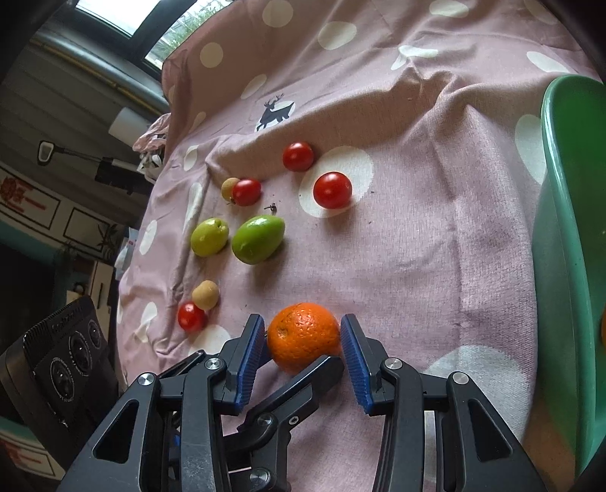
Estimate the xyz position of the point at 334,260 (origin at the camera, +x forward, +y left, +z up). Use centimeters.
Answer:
(15.8, -2.2, -0.1)

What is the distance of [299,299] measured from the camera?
16.2 centimetres

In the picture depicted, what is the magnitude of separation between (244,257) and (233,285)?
0.041 metres

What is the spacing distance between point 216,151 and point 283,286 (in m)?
0.193

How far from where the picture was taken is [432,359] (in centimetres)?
9.4

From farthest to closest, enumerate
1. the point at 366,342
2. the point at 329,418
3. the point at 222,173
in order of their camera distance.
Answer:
the point at 222,173
the point at 329,418
the point at 366,342

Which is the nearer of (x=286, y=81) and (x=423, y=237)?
(x=423, y=237)

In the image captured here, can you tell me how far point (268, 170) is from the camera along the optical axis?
0.753 ft

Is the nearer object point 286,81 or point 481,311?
point 481,311

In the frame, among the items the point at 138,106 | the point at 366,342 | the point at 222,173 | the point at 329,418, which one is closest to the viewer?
the point at 366,342

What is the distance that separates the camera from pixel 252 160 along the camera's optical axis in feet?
0.756

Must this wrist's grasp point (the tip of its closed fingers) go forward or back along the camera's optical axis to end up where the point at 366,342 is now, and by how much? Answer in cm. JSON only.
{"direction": "back", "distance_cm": 3.8}

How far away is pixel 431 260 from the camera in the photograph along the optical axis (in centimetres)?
11.4

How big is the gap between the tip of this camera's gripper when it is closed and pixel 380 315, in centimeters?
4.4

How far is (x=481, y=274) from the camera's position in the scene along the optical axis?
84 mm

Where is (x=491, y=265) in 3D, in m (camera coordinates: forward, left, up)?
(0.080, -0.085, -0.002)

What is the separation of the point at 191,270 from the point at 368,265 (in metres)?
0.182

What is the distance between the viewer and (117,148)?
0.906 metres

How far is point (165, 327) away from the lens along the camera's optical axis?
20.0 centimetres

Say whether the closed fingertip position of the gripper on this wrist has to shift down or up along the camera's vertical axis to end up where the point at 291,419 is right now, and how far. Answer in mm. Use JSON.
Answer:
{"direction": "down", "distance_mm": 31}

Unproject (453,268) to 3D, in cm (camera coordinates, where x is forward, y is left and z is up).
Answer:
(10.1, -7.7, -0.5)

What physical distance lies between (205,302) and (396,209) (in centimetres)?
17.4

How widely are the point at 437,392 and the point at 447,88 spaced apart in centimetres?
18.2

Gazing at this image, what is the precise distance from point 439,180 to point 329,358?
0.120 m

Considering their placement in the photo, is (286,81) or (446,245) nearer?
(446,245)

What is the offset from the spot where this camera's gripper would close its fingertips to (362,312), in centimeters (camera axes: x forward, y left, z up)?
(0.4, -3.5, 0.5)

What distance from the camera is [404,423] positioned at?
0.048 metres
